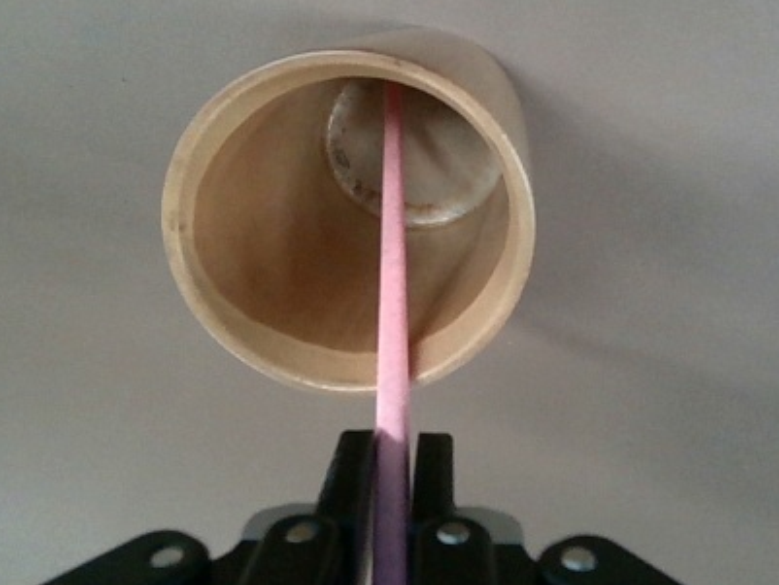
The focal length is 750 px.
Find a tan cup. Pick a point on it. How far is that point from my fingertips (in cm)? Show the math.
Where the fingertips would meet: pixel (398, 479), depth ~ 16.4 cm
Tan cup: pixel (272, 193), depth ~ 22.4 cm
Forward = object depth - fingertip depth = 22.4 - 16.4 = 6.0 cm
Right of the fingertips ~ -4.1 cm
Down from the fingertips ~ -6.3 cm
Distance = sqrt(forward**2 + right**2 + down**2) = sqrt(6.0**2 + (-4.1)**2 + (-6.3)**2) = 9.6 cm
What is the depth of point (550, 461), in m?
0.325
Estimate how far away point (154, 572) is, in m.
0.106
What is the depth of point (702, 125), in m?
0.281
